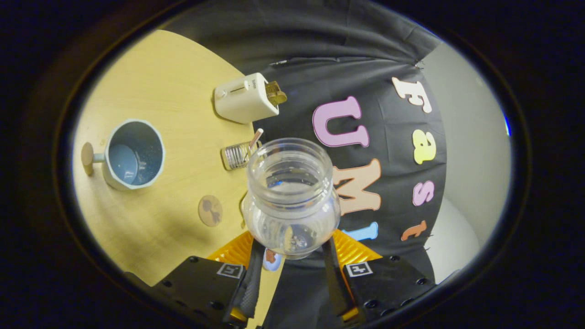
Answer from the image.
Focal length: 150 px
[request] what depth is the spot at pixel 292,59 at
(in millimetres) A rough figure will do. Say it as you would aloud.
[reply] Seven hundred five millimetres.
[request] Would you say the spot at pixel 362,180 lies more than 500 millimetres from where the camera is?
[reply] Yes.
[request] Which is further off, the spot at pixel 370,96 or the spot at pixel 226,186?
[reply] The spot at pixel 370,96.
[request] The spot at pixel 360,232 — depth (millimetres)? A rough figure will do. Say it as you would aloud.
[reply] Eight hundred forty-eight millimetres.
